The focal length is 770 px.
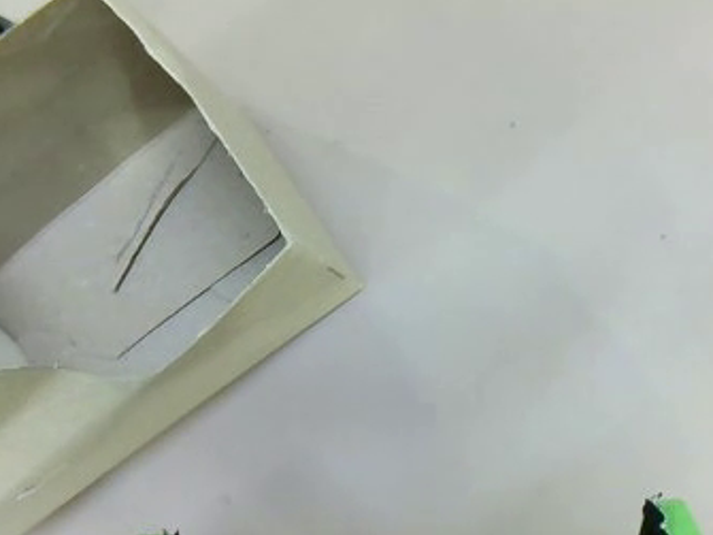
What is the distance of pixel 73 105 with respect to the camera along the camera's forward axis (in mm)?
213

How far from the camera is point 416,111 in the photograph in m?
0.251

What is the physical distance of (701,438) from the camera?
220 millimetres

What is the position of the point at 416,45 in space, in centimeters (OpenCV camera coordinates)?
(2.0, -7.5, 25.5)

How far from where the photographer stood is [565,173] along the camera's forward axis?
240mm

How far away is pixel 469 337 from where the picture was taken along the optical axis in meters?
0.237

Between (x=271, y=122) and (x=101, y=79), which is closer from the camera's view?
(x=101, y=79)

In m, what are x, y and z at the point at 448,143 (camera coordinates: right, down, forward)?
(0.030, -0.040, 0.248)

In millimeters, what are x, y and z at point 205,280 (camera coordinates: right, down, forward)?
(-50, 4, 254)

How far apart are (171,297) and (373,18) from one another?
0.118 metres

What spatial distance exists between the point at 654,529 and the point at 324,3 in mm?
208

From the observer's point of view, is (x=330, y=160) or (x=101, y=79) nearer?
(x=101, y=79)

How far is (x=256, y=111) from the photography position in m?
0.261

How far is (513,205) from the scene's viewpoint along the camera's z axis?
24.1cm

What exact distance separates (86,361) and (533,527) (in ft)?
0.524

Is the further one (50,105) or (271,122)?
(271,122)

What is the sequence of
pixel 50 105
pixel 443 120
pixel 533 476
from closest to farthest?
pixel 50 105 < pixel 533 476 < pixel 443 120

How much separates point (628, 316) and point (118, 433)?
157 mm

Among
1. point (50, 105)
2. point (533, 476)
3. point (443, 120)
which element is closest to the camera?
point (50, 105)

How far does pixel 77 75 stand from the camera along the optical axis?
0.662 feet

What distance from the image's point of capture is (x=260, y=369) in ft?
0.807

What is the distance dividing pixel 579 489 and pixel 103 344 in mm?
165

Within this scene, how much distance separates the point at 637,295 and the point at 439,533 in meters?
0.097
